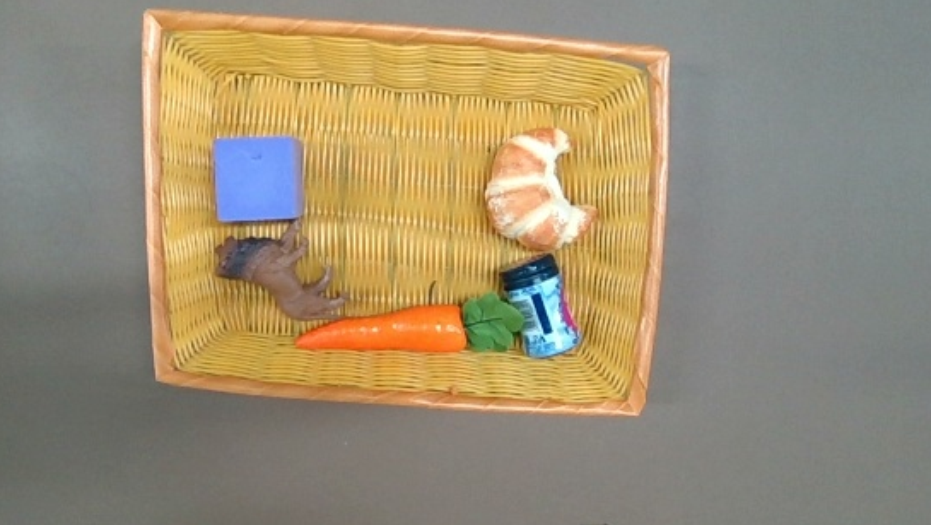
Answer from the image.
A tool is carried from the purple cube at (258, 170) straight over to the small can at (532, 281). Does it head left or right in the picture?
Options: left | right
right
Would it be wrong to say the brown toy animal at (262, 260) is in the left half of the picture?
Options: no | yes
no
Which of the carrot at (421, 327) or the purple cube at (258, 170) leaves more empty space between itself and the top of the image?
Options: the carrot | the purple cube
the carrot
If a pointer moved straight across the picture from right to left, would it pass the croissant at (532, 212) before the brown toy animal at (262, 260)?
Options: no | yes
yes
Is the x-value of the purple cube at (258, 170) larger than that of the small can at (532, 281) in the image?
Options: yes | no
no
